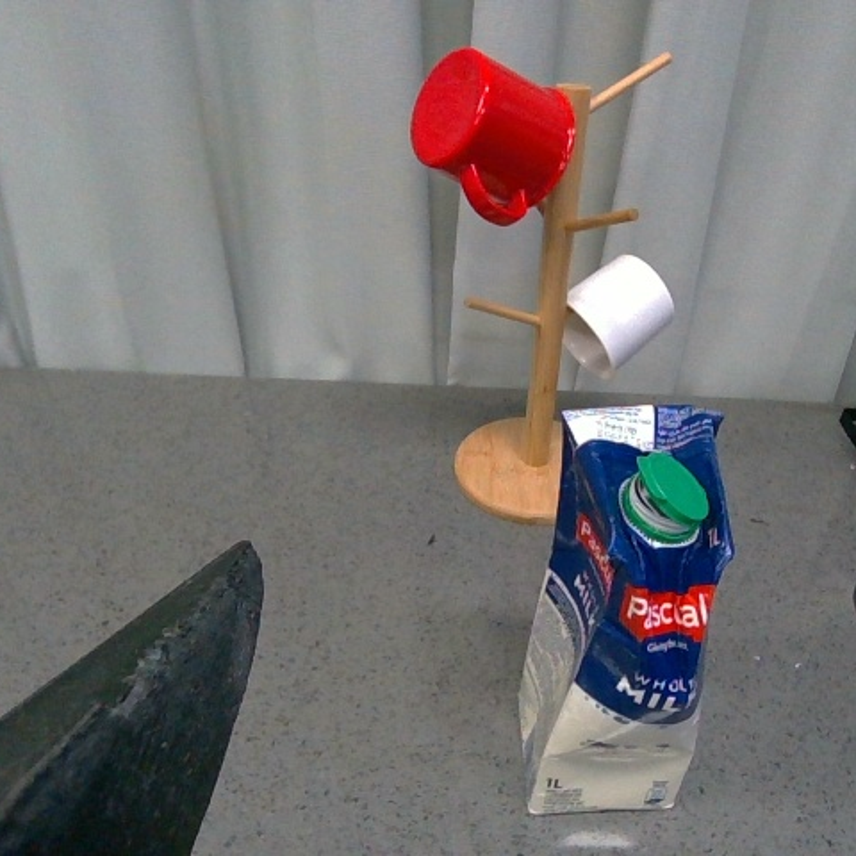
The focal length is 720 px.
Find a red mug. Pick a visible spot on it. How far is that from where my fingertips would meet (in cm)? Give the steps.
Where the fingertips would meet: at (560, 568), depth ≈ 10.2 cm
Red mug: at (485, 125), depth ≈ 37.4 cm
Ahead = object depth - fingertip depth = 37.4 - 10.2 = 27.2 cm
Right of the fingertips ≈ -1.1 cm
Down from the fingertips ≈ -18.4 cm
Straight-line distance = √(ahead² + right² + down²) = √(27.2² + (-1.1)² + (-18.4)²) = 32.9 cm
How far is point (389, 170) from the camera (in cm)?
58.4
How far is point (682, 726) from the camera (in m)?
0.29
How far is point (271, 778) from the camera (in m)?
0.36
